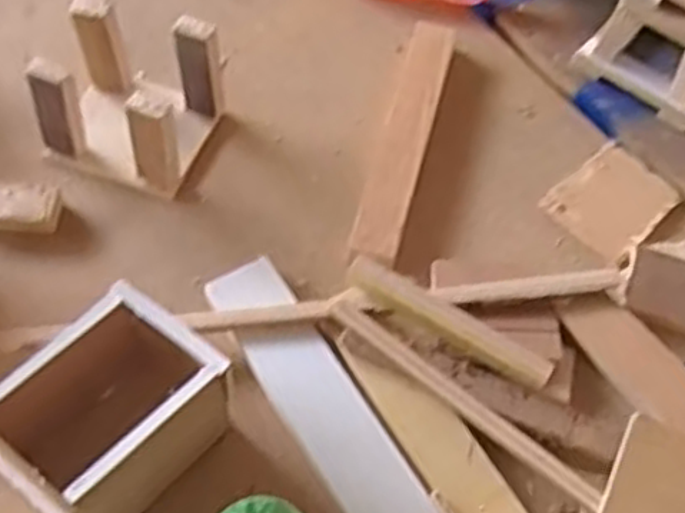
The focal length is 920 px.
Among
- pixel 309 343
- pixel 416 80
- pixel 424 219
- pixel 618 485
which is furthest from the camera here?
pixel 416 80

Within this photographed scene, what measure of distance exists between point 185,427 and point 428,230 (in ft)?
0.751

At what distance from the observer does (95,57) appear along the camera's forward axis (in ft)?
2.251

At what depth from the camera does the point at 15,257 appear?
0.636 metres

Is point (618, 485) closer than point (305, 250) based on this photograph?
Yes

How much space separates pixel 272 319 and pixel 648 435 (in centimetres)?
24.5

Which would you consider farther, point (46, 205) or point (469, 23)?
point (469, 23)

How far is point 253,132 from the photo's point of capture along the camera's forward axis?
0.705m

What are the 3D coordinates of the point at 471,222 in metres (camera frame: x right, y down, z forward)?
(0.092, -0.025, 0.654)

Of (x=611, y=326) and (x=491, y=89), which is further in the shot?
(x=491, y=89)

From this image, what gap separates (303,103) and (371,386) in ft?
0.834

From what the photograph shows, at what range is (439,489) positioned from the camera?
0.531 m

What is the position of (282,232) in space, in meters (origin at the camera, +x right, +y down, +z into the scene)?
(-0.042, -0.017, 0.646)

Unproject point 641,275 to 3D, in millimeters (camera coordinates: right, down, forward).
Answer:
(206, 13, 620)

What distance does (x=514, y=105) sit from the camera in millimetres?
728

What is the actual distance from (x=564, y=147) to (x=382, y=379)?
257 mm

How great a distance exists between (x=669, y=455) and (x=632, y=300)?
0.120 m

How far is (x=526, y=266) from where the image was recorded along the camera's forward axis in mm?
646

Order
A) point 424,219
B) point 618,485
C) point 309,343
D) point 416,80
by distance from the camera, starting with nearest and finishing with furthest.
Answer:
point 618,485, point 309,343, point 424,219, point 416,80

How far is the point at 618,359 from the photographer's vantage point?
59.4 centimetres

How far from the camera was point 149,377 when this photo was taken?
0.582m

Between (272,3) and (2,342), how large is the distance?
377 millimetres

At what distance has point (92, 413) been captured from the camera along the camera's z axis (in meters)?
0.575
